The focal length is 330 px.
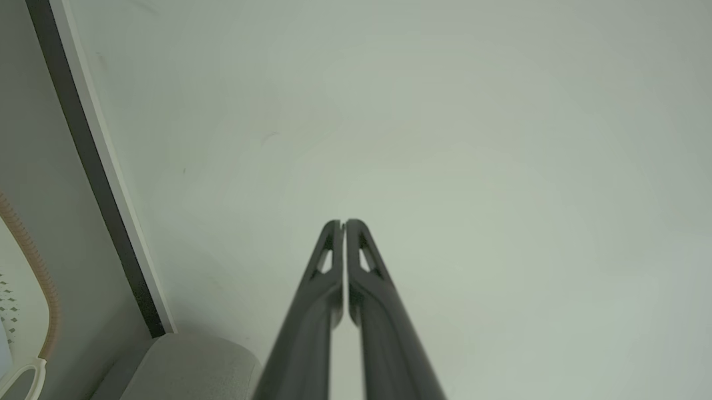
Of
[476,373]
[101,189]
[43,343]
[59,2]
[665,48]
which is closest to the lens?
[43,343]

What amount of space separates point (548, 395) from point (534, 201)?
696mm

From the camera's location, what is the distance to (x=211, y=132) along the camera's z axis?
607 mm

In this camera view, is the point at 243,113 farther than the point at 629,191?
No

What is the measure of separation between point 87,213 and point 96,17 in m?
0.370

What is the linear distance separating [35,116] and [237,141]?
0.332m

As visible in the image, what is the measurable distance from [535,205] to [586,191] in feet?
0.325

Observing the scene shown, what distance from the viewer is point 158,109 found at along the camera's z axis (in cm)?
58.4

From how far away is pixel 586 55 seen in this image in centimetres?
55.6

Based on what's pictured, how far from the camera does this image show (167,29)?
52.2cm

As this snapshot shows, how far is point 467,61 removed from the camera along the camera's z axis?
1.834ft

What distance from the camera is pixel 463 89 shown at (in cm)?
58.1

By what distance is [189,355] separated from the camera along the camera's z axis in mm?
678

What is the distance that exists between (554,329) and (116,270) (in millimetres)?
1080

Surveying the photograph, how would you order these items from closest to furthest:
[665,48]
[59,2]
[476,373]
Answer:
[59,2] < [665,48] < [476,373]

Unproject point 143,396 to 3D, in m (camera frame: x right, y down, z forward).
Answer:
(-0.404, 0.376, 0.587)

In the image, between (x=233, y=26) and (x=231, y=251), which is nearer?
(x=233, y=26)

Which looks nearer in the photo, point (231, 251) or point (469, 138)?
point (469, 138)

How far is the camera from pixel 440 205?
691mm

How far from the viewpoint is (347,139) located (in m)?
0.620

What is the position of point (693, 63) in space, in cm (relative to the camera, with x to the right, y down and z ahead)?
(57.1, -23.1, 56.1)

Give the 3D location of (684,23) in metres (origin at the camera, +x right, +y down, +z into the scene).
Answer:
(0.529, -0.286, 0.532)

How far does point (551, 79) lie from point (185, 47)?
2.039 feet
